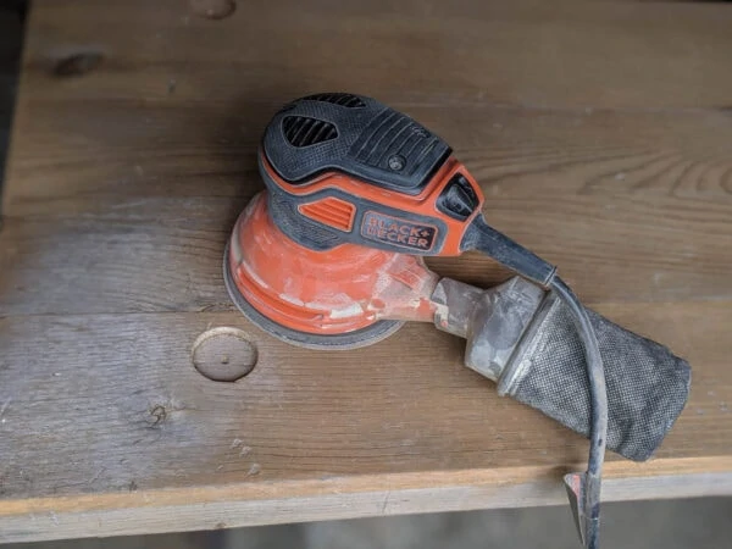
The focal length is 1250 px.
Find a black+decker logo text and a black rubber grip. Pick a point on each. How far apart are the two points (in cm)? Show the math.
Black+decker logo text: pixel (398, 232), depth: about 76.6 cm
Black rubber grip: pixel (353, 143), depth: about 75.8 cm
Gap in the image plane: about 6.1 cm
Depth gap = 76.6 - 75.8 = 0.8 cm
Total distance = sqrt(gap in the image plane^2 + depth gap^2) = sqrt(6.1^2 + 0.8^2) = 6.2 cm
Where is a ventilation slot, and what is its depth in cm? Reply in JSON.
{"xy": [338, 99], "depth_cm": 78.7}
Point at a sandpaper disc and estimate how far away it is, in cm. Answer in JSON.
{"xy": [305, 337], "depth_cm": 84.3}
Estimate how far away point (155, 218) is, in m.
0.894
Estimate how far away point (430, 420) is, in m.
0.819
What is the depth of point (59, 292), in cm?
85.1
